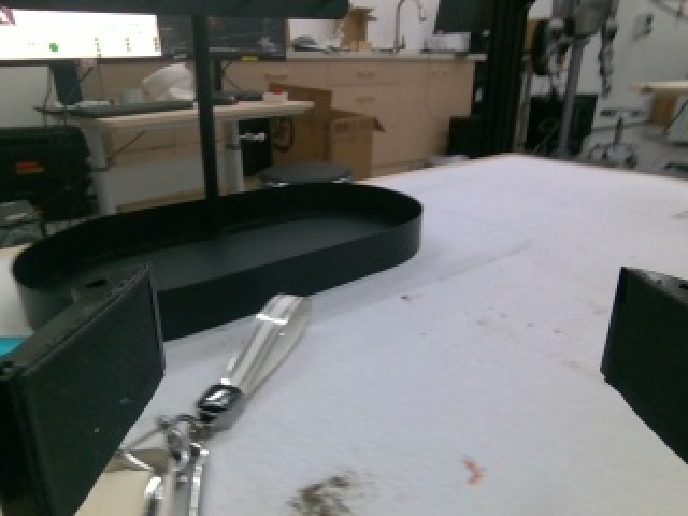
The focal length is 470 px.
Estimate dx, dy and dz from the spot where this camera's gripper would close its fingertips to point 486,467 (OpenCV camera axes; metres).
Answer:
(0.045, 0.070, 0.059)

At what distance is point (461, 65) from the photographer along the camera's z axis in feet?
11.231

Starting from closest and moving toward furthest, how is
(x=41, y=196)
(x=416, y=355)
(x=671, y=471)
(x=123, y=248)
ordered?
1. (x=671, y=471)
2. (x=416, y=355)
3. (x=123, y=248)
4. (x=41, y=196)

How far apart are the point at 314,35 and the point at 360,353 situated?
314.5 centimetres

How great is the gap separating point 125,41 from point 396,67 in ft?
6.294

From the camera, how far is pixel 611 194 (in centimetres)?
53.4

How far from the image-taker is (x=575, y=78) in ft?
11.118

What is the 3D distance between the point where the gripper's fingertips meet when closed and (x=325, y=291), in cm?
19.3

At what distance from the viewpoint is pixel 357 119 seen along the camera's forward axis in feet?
7.717

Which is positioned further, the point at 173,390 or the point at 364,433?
the point at 173,390

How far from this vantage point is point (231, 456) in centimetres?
17.6

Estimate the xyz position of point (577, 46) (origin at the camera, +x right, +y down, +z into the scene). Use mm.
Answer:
(1643, -1494, 3297)

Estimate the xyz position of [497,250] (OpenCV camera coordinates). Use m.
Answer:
(0.122, -0.006, 0.373)

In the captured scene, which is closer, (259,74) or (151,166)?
(151,166)

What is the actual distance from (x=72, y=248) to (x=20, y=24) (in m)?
1.405

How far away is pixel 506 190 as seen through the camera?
0.549 m

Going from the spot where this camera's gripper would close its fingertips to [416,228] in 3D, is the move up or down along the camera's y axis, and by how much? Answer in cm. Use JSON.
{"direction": "up", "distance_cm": 2.9}

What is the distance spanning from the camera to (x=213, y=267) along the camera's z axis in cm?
34.0

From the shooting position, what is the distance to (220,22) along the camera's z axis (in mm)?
1772

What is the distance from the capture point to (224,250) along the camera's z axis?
0.369 metres

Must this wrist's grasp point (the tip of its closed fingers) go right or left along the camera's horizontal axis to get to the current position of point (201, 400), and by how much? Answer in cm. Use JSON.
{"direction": "left", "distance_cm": 6.7}

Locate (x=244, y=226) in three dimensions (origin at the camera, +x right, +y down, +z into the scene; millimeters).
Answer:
(-90, -28, 418)

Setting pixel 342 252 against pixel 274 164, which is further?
pixel 274 164

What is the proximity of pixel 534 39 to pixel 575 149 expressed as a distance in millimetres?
1049

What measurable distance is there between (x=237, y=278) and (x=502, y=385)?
14.8 centimetres

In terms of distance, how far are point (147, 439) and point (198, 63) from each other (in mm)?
270

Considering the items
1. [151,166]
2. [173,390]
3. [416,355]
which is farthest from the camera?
[151,166]
